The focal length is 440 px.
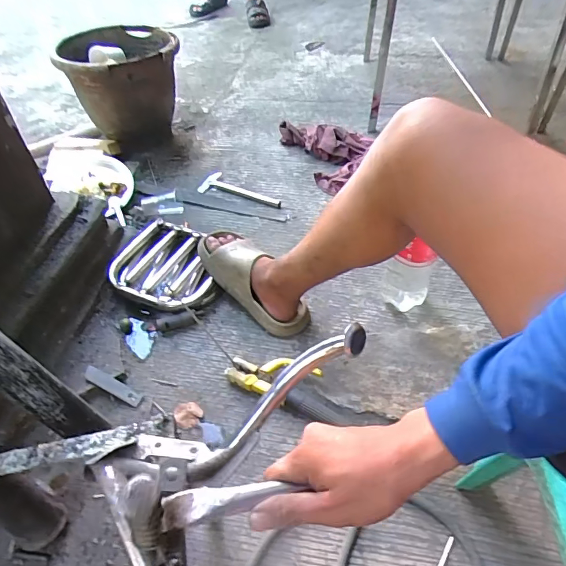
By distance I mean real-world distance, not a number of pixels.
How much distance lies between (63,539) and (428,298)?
78.2 cm

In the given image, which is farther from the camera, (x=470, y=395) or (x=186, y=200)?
(x=186, y=200)

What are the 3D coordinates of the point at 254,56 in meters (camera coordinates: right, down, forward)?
(-0.124, -0.999, 1.924)

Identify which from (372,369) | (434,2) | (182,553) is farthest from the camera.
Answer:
(434,2)

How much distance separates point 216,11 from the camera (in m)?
2.33

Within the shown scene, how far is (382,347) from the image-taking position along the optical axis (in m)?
0.85

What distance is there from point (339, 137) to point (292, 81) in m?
0.62

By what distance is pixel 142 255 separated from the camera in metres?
1.02

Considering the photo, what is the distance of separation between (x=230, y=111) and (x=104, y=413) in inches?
46.34

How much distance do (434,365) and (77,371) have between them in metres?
0.67

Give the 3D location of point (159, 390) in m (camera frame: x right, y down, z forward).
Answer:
(-0.231, 0.201, 0.813)

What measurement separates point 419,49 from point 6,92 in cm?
170.3

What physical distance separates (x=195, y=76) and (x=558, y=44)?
4.241 ft

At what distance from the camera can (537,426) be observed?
0.31 metres

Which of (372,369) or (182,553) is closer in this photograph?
(182,553)

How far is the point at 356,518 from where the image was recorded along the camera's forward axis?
1.083 ft

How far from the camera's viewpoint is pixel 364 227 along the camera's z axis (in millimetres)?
583

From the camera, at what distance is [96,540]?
0.65 meters

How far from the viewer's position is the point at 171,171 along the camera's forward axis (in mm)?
1318

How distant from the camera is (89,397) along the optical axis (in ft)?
2.61

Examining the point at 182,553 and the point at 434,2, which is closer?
the point at 182,553

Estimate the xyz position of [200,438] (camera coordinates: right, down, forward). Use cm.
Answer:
(-14.3, 26.9, 75.4)

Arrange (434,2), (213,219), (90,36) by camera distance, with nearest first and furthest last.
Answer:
1. (213,219)
2. (90,36)
3. (434,2)
